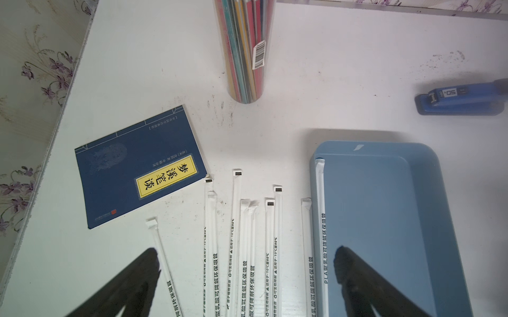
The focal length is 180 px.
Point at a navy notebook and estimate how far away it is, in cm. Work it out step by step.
Pixel: (138, 164)
Opposite edges: (83, 188), (195, 142)
Size in the image = √((195 - 83)² + (188 - 142)²) = 121 px
True size ≈ 18.3 cm
Distance = focal length · true size / size in the image = 180 · 18.3 / 121 = 27.2 cm
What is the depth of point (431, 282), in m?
0.259
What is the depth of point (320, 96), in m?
0.328
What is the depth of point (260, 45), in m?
0.210
